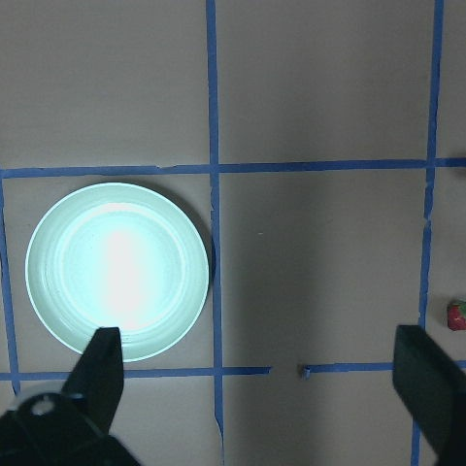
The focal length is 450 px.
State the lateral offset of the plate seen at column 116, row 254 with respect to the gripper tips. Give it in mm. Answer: Probably 139 mm left.
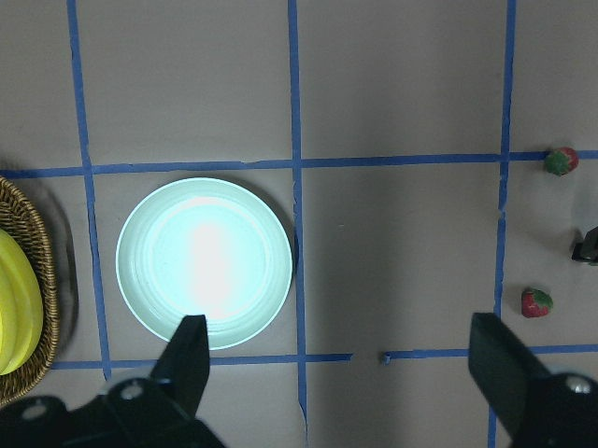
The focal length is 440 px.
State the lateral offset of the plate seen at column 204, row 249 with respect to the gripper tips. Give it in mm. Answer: Probably 137 mm left.
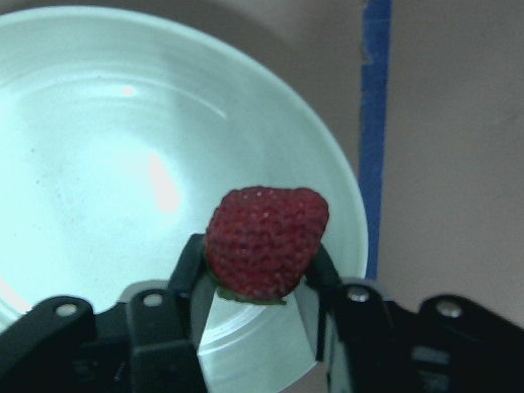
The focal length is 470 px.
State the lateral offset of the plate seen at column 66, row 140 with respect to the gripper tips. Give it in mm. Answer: Probably 73 mm left.
